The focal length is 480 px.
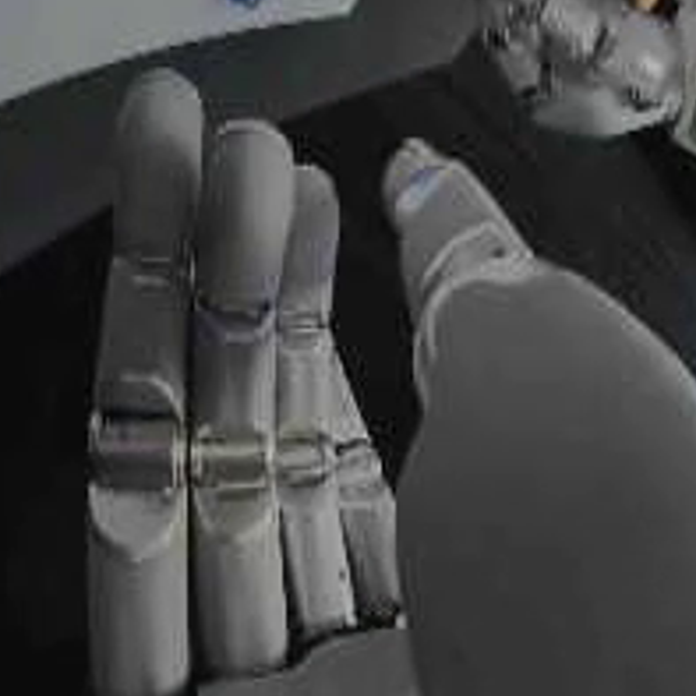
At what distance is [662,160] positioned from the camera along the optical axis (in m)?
2.133

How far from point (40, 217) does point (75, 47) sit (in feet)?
0.368

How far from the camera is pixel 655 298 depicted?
1.545 m

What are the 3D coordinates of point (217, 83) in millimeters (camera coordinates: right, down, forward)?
(-105, -162, 347)

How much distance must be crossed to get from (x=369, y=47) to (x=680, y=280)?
1.910 m

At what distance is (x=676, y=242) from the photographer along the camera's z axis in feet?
6.313

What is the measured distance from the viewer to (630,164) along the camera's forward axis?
1.931 meters

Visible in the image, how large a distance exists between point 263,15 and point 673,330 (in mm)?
1785

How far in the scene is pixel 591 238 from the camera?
4.707 ft

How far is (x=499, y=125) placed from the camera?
1.377m

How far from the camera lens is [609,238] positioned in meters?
1.508

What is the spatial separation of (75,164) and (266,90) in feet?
0.618

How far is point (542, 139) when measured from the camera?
4.896ft

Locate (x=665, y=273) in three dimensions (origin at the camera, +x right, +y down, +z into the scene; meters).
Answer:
(1.323, -0.256, 1.700)

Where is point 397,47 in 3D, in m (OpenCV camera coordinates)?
(0.054, -0.304, 0.559)

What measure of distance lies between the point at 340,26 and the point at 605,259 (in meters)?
1.331

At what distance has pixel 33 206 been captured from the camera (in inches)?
10.90
